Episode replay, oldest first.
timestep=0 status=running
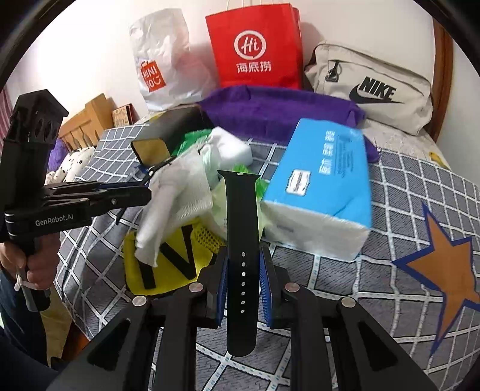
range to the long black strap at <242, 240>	4 inches.
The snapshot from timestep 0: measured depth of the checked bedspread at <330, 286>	5 inches.
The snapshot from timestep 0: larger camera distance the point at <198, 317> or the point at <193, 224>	The point at <193, 224>.
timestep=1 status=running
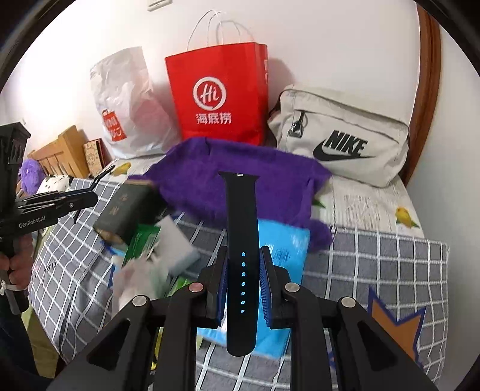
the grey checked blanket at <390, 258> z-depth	9 inches.
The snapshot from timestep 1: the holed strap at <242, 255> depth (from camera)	4 inches.
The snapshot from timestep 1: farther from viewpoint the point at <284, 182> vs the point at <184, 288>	The point at <284, 182>.
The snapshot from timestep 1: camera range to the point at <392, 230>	10 inches.
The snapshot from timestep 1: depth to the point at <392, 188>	14 inches.
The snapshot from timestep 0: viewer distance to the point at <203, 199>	6 inches.
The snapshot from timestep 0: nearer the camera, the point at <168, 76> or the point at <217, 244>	The point at <217, 244>.
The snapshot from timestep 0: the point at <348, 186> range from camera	5 inches.
